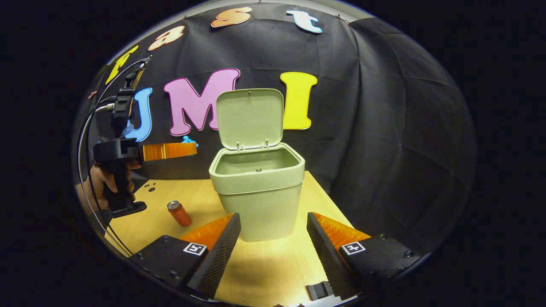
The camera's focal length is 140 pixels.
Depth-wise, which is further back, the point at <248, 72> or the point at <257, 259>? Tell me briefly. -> The point at <248, 72>.
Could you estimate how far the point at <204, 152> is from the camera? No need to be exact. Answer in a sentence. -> That's 63 centimeters.
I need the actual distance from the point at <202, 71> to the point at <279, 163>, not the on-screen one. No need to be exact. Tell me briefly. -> 54 centimeters
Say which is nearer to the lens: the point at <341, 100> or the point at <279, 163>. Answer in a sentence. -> It's the point at <279, 163>.
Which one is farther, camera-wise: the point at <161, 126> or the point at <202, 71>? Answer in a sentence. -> The point at <161, 126> is the farther one.
